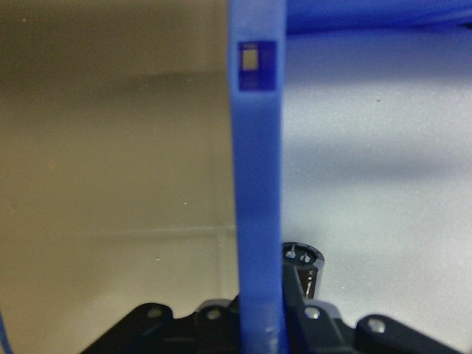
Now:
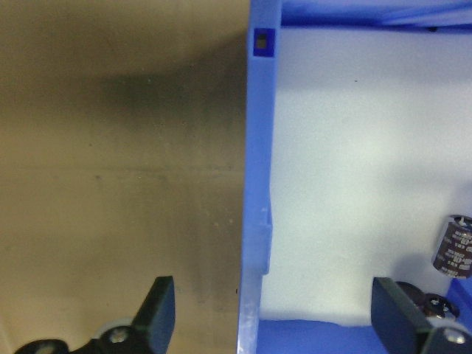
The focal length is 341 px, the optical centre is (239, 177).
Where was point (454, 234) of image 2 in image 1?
out of view
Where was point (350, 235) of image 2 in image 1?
out of view
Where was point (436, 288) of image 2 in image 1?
out of view
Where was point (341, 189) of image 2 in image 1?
out of view
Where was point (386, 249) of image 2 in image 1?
out of view
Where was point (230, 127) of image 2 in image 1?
out of view
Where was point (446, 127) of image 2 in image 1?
out of view
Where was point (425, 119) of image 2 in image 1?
out of view
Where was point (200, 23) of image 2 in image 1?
out of view
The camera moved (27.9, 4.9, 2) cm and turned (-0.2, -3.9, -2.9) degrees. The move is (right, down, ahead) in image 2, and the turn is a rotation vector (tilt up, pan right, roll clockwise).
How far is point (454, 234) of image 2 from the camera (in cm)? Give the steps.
In image 1: out of view, so can't triangulate
Estimated depth ~ 28.8 cm
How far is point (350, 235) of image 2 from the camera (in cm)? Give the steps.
In image 1: out of view, so can't triangulate
Estimated depth ~ 31.1 cm
